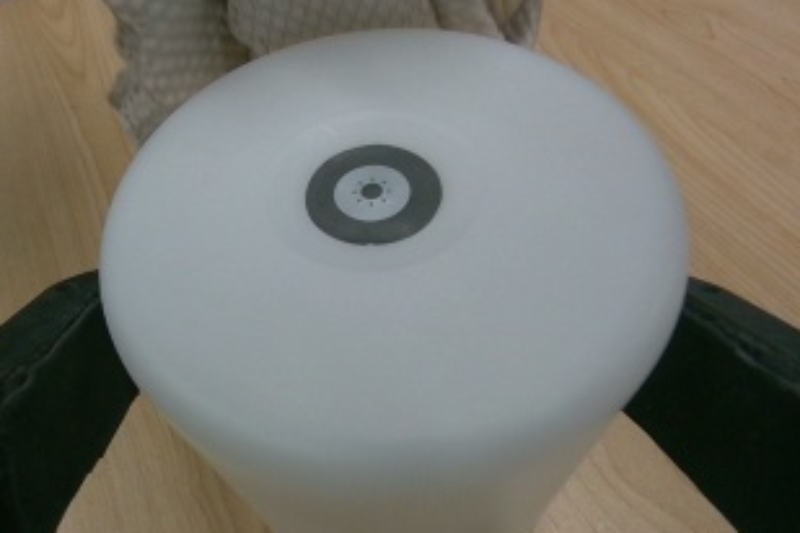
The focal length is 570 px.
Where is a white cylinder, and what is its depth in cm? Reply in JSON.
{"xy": [392, 337], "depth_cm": 5.5}
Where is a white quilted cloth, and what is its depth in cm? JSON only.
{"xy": [213, 3], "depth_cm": 11.0}
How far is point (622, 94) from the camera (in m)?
0.258
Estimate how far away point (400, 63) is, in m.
0.083
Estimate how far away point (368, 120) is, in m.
0.074
